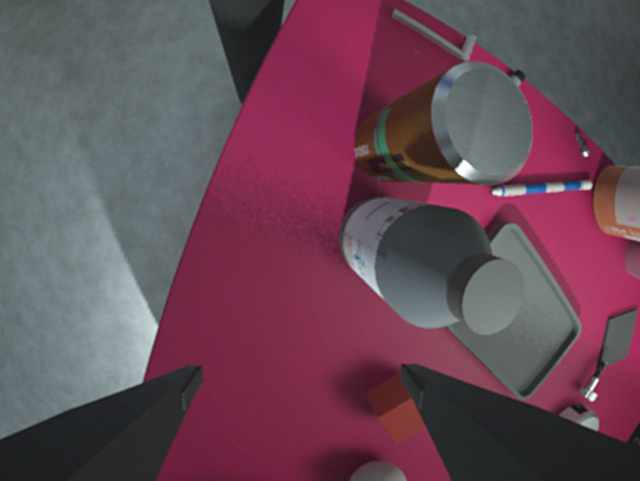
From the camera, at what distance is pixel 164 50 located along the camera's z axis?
779 mm

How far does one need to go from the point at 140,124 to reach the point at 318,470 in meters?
0.852

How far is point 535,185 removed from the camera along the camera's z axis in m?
0.278

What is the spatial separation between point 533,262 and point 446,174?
21.2 cm

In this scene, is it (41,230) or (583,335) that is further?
(41,230)

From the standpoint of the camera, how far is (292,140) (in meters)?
0.250

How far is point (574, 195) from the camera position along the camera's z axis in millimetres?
296

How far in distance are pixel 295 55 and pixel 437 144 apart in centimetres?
15.8

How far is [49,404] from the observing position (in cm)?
86.9

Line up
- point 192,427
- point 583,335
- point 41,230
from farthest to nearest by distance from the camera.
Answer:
1. point 41,230
2. point 583,335
3. point 192,427

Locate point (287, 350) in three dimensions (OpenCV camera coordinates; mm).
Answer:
(-25, 87, 275)

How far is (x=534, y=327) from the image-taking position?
30.8 centimetres

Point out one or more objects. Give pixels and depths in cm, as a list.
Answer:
- pen (540,188): 27.8 cm
- tray (533,325): 30.7 cm
- cube (396,409): 25.6 cm
- can (449,130): 12.8 cm
- bottle (431,264): 14.5 cm
- hex key (437,39): 24.6 cm

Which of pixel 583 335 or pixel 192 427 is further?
pixel 583 335

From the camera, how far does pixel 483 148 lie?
131 mm

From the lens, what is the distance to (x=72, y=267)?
32.55 inches

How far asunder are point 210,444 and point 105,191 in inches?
30.27

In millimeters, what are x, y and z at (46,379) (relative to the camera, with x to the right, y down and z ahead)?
(-871, 436, 856)
